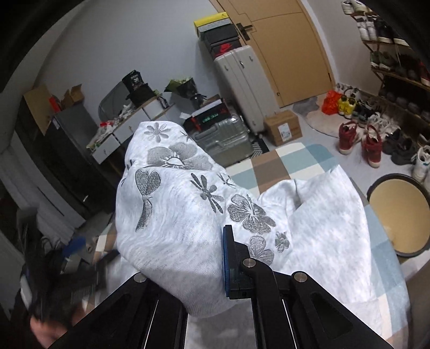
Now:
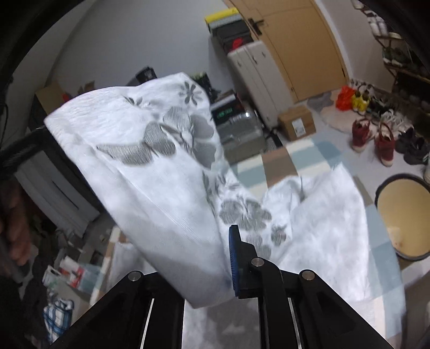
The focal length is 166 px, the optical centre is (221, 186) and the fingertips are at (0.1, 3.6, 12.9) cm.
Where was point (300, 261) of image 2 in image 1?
[300, 265]
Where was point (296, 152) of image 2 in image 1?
[287, 155]
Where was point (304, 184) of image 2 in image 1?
[299, 187]
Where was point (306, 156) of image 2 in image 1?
[297, 158]
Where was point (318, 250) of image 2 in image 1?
[319, 254]
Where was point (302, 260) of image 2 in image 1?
[303, 264]
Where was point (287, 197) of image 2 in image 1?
[282, 201]
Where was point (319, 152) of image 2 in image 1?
[311, 155]
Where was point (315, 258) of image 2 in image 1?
[316, 262]
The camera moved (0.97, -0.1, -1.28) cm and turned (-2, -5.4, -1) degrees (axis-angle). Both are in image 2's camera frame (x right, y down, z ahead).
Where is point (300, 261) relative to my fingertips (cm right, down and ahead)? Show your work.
Same point in image 1: (300, 265)
Lens distortion: too large to triangulate
Estimated depth ≈ 14.6 cm
Right of the camera ≈ 8.2 cm
Down from the camera ≈ 7.8 cm
Offset = (right, down, depth) - fingertips = (8.2, 7.8, 14.6) - (0.1, 3.6, 12.9) = (8.1, 4.2, 1.7) cm
Is that point where the fingertips would close? no
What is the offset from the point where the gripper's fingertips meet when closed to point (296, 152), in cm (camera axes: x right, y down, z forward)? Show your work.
Same point in image 1: (287, 155)
Lens distortion: too large to triangulate
Estimated depth ≈ 31.6 cm
Right of the camera ≈ 15.6 cm
Down from the camera ≈ -7.0 cm
Offset = (right, down, depth) - fingertips = (15.6, -7.0, 31.6) - (0.1, 3.6, 12.9) = (15.5, -10.6, 18.7) cm
Is that point where the fingertips would close? no
